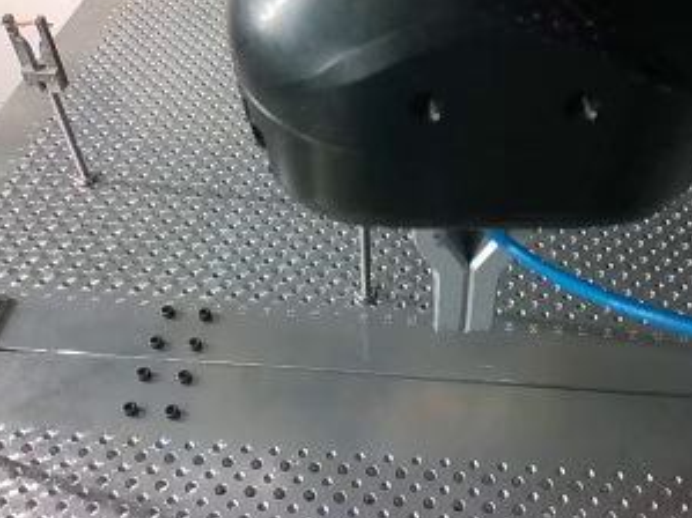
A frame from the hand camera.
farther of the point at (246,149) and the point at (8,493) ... the point at (246,149)
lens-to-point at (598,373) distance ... 53.0 centimeters
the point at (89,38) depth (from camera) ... 89.0 centimeters
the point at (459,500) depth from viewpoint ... 46.8 centimeters
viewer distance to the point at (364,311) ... 58.6 centimeters
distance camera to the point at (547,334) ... 55.9 centimeters
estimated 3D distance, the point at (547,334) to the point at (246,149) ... 36.2 centimeters
